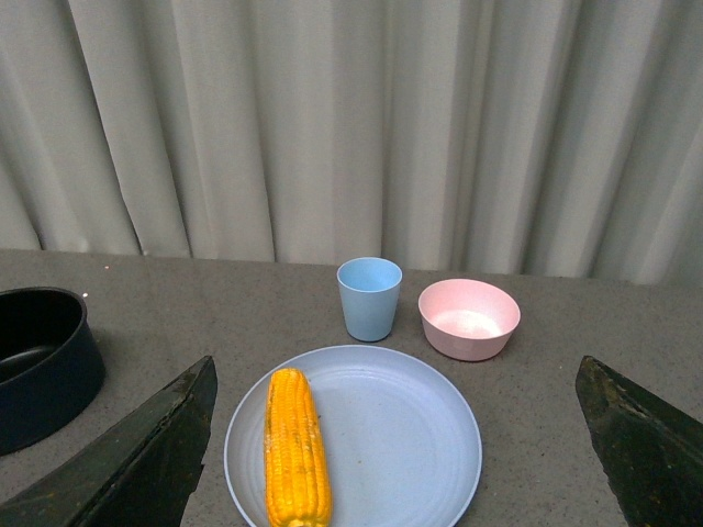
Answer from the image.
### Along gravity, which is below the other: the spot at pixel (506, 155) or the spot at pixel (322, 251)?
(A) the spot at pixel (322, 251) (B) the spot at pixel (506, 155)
(A)

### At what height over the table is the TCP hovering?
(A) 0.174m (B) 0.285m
(B)

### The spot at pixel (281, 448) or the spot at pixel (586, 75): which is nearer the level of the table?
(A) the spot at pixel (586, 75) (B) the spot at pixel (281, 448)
(B)

